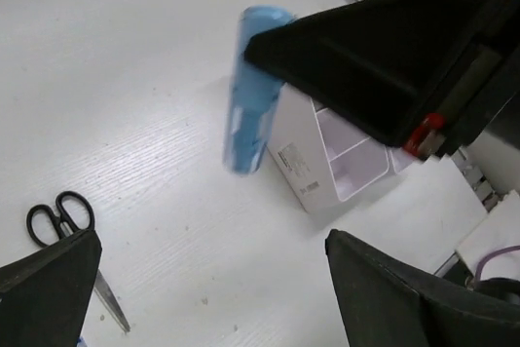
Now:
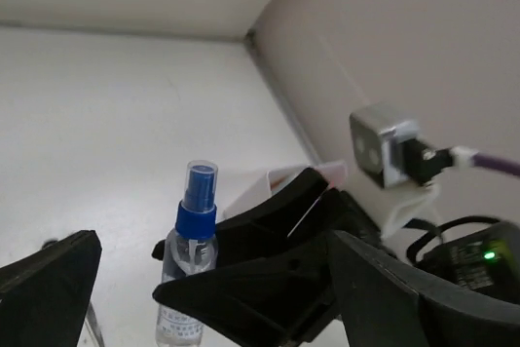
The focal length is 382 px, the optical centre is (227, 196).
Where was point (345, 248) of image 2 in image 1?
on the gripper
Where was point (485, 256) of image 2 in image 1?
moved
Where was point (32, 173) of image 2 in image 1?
[0, 124]
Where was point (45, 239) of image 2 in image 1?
[32, 205]
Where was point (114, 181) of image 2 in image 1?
[107, 113]
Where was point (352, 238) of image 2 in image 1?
on the gripper
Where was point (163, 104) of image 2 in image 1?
out of view
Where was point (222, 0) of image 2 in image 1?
out of view
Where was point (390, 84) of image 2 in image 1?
out of view
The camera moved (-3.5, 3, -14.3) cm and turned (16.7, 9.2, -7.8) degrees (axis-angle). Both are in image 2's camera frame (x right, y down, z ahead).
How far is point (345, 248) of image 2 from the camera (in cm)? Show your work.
In image 1: it moves with the camera, so can't triangulate
Estimated depth ≈ 13.1 cm
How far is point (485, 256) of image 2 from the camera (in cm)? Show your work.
In image 1: it moved, so can't triangulate
Estimated depth ≈ 21.8 cm
